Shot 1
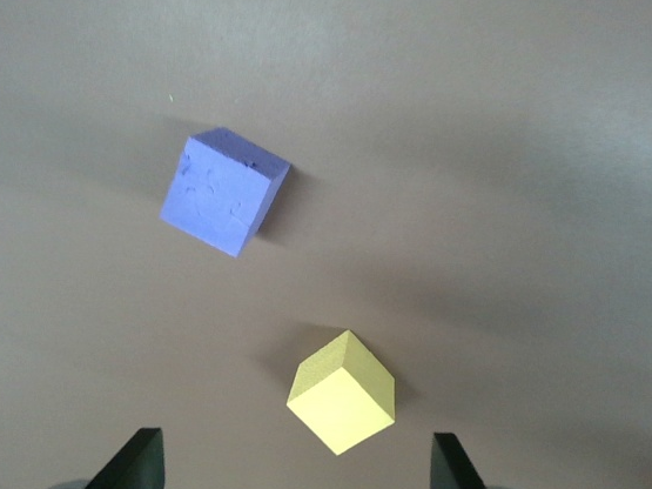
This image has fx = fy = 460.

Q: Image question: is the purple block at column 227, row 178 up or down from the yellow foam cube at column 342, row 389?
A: up
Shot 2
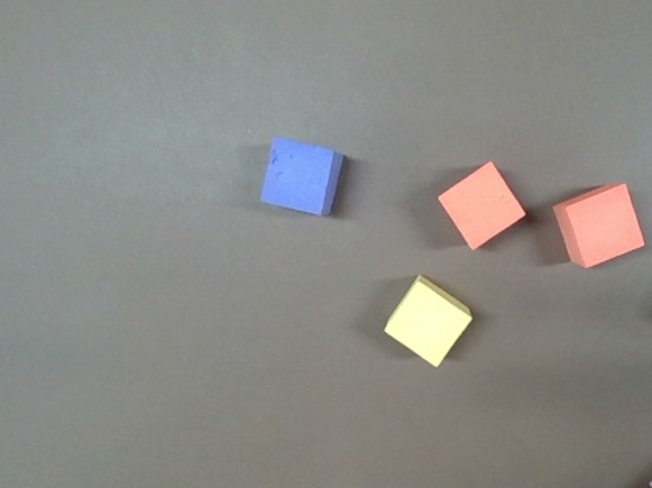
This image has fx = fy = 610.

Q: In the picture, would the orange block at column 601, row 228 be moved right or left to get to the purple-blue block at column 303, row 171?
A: left
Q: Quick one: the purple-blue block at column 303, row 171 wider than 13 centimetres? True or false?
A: false
